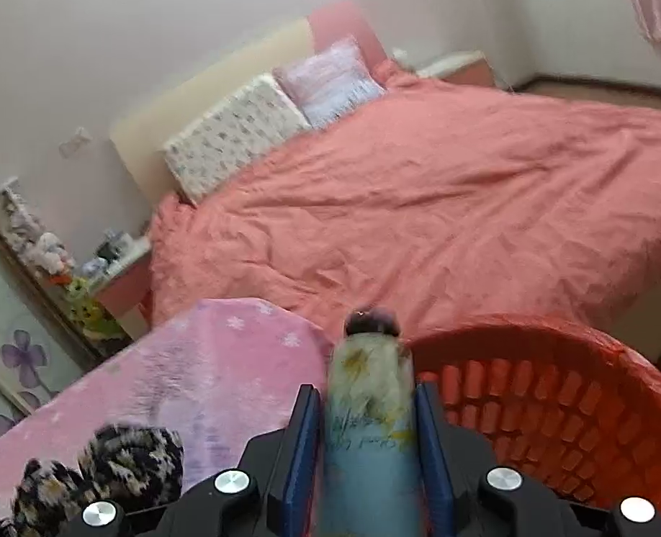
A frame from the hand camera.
Point to the red basket, then give the depth in centimetres. x=642, y=395, 19.2cm
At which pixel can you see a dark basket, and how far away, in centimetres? I can't spot any dark basket.
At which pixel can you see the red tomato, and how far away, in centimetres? I can't answer that: there isn't a red tomato in the photo.
Is there a pale blue tube in this image? True or false? true
